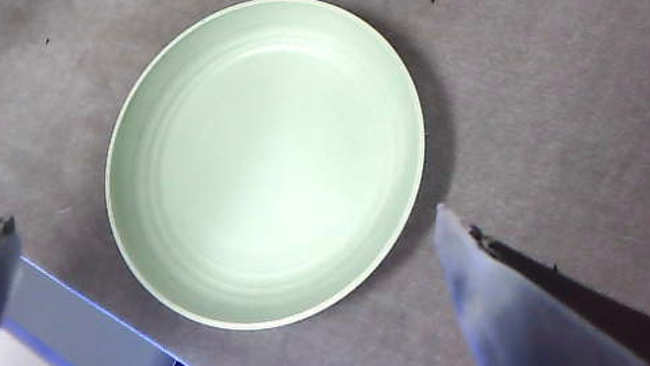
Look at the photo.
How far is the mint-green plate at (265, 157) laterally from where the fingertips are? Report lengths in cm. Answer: 1.9 centimetres right, approximately.
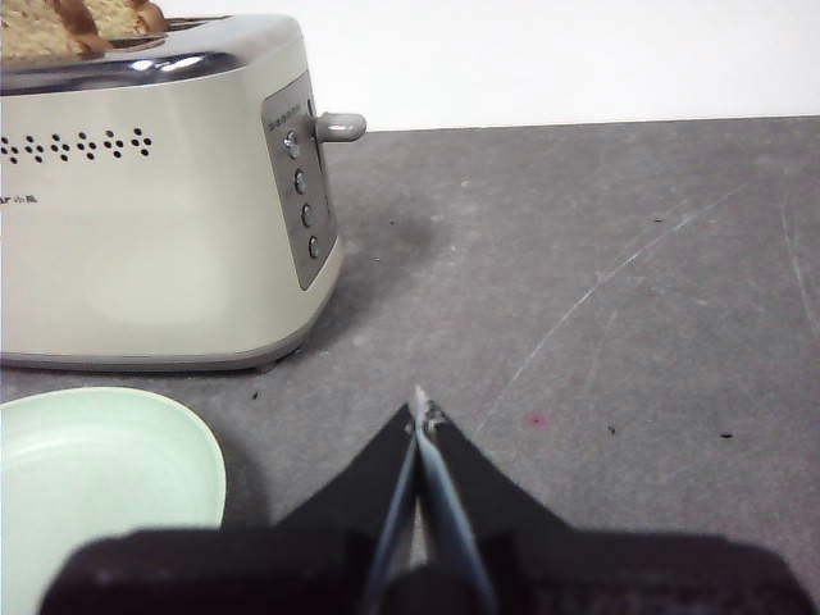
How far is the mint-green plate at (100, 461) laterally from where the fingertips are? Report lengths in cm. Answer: 16.2 centimetres left, approximately.
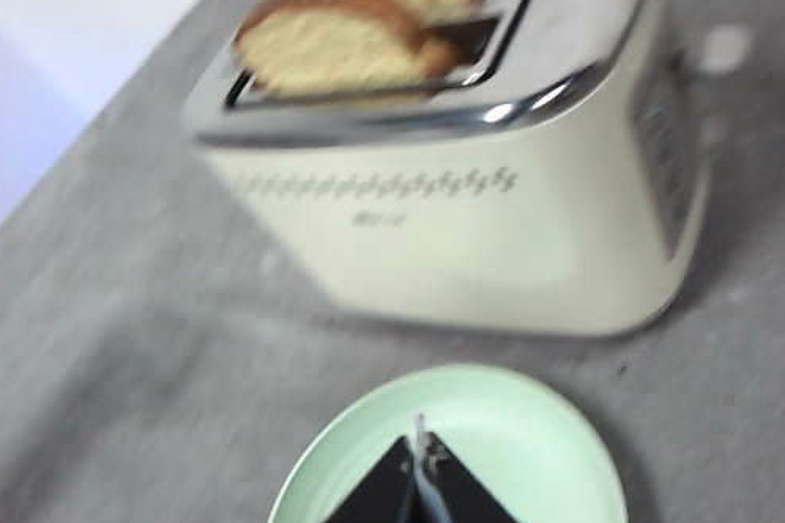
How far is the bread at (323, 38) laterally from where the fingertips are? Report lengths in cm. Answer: 4.3 centimetres left, approximately.
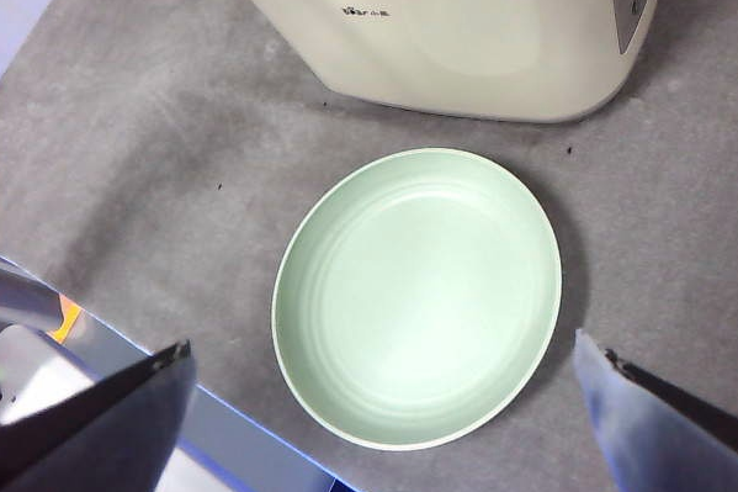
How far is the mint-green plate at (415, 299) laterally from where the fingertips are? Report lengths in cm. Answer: 1.7 centimetres right, approximately.
